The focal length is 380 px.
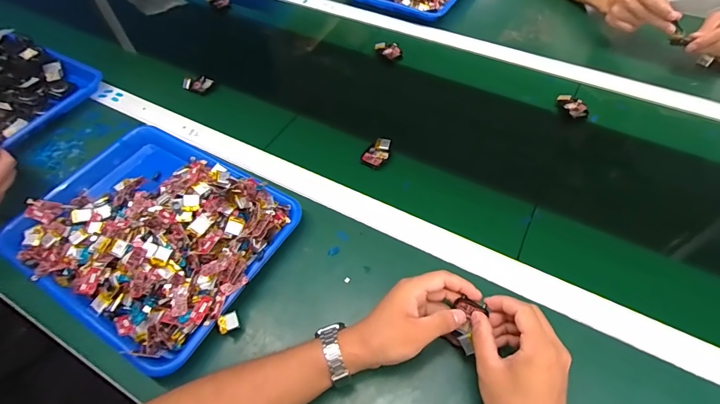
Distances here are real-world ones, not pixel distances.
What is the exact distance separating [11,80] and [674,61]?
3.974 ft

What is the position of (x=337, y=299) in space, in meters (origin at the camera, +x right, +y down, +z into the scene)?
(-0.027, 0.117, 0.470)

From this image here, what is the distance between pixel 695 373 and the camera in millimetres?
388

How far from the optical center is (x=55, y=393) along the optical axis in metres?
0.64

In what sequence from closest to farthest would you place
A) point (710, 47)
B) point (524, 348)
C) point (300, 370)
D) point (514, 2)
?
point (524, 348) → point (300, 370) → point (710, 47) → point (514, 2)

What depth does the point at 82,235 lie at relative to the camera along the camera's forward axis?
524mm

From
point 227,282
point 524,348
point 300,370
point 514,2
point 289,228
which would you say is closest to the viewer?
point 524,348

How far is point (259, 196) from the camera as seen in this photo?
503mm

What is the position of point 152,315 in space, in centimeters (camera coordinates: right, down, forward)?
(-22.6, 12.3, 43.6)

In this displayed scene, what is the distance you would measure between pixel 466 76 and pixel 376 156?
279 millimetres

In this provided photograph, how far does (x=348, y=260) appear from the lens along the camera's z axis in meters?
0.50

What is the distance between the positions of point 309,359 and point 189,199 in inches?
10.37

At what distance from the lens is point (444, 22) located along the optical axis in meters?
0.82

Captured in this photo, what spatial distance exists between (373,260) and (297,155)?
22.3 cm

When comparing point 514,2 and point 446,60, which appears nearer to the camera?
point 446,60

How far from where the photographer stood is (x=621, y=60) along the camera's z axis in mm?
716

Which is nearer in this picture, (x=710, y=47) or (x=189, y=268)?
(x=189, y=268)

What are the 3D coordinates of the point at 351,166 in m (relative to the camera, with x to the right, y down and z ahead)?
(-0.012, -0.055, 0.585)

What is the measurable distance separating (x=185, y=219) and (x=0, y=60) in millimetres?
557

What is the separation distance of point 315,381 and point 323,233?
19.5 centimetres

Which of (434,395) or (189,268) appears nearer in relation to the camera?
(434,395)

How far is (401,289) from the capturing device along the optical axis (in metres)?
0.39

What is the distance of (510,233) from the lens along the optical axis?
0.61 meters
